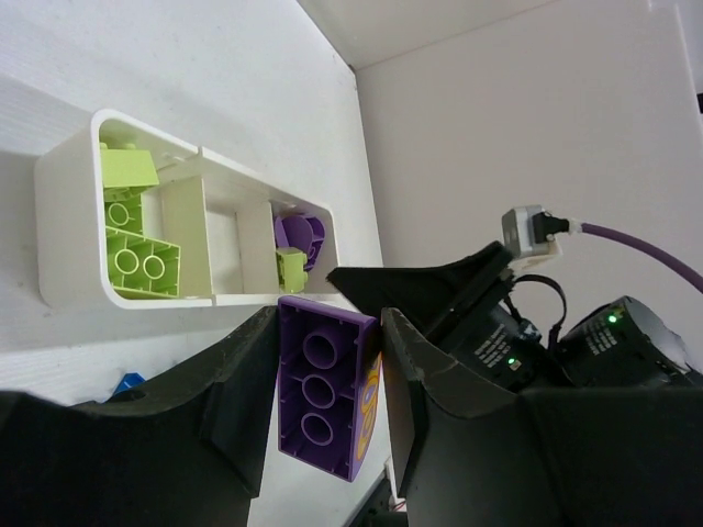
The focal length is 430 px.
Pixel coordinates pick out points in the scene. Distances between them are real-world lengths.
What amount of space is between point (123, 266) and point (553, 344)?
276 mm

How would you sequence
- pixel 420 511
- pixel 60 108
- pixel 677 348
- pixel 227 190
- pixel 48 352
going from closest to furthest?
1. pixel 420 511
2. pixel 48 352
3. pixel 60 108
4. pixel 677 348
5. pixel 227 190

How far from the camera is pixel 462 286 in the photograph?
284 mm

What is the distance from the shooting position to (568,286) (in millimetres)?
734

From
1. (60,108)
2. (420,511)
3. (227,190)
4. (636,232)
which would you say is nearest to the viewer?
(420,511)

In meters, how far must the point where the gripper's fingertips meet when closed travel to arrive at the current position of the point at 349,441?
0.046

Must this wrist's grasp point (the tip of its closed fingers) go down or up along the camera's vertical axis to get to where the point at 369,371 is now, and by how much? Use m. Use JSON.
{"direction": "down", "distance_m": 0.019}

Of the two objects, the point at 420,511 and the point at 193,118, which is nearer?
the point at 420,511

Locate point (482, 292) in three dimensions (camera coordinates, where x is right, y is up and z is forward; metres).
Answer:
(0.083, -0.015, 0.277)

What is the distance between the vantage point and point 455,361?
9.6 cm

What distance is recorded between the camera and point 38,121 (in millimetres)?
234

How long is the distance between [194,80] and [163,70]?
0.037 metres

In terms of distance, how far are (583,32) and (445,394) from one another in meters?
0.877

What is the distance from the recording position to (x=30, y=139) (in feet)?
0.748

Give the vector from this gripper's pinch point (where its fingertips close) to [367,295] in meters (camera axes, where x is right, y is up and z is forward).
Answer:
(0.015, -0.002, 0.153)

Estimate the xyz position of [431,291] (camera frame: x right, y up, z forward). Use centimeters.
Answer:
(5.3, -1.5, 29.4)

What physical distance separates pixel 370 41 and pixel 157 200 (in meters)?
0.647

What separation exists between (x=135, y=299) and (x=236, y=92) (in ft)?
0.904

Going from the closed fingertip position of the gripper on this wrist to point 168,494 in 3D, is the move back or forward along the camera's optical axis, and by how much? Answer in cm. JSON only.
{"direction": "back", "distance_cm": 9.0}

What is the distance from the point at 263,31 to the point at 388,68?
425mm

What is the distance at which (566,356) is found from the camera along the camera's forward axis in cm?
28.5

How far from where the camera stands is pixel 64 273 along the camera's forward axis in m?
0.206

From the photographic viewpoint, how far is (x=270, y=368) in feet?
0.383

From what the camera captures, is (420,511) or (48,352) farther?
(48,352)

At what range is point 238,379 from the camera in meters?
0.088

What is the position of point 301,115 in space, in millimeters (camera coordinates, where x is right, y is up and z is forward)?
(-69, 201, 562)

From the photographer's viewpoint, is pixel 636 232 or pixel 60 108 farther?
pixel 636 232
